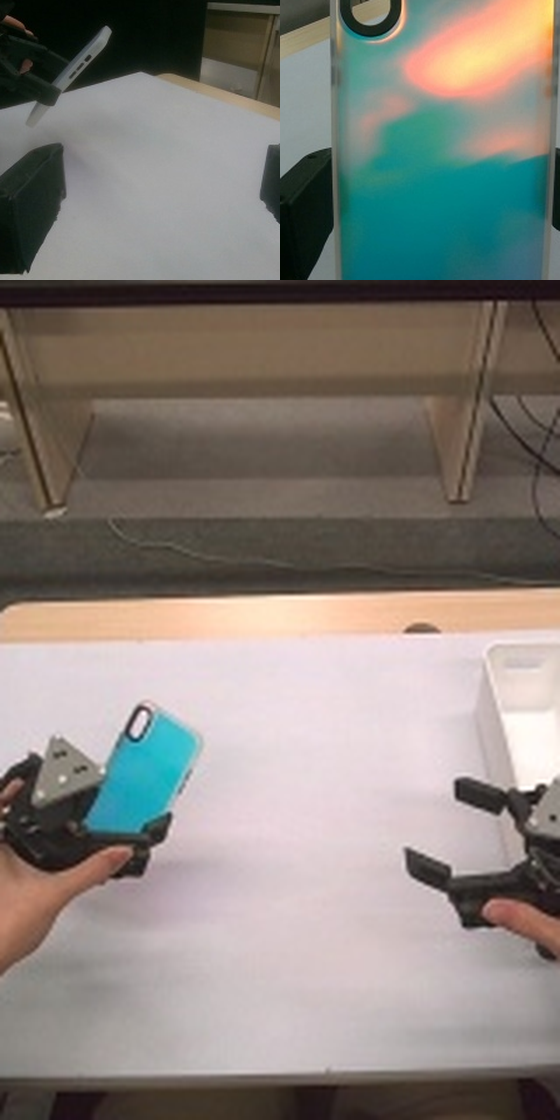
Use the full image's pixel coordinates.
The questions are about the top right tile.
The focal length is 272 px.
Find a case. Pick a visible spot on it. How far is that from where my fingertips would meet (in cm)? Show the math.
Where the fingertips would meet: pixel (443, 159), depth ≈ 11.2 cm
Case: pixel (444, 150), depth ≈ 7.8 cm
Ahead = object depth − fingertip depth = 7.8 − 11.2 = -3.4 cm
Right of the fingertips ≈ -0.3 cm
Down from the fingertips ≈ -0.5 cm
Distance = √(ahead² + right² + down²) = √((-3.4)² + (-0.3)² + (-0.5)²) = 3.4 cm
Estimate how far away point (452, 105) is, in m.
0.076
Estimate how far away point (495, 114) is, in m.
0.077
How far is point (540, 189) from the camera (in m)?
0.079
